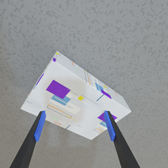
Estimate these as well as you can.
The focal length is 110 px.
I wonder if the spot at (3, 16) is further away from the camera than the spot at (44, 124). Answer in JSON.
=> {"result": false}
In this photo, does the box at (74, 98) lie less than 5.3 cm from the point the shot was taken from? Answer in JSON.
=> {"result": false}
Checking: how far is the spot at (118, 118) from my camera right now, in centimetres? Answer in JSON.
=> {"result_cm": 14.3}
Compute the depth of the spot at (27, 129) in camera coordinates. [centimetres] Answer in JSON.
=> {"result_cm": 18.9}
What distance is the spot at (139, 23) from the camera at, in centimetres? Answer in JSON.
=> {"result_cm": 11.4}
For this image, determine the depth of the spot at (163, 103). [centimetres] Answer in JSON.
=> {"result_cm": 17.7}
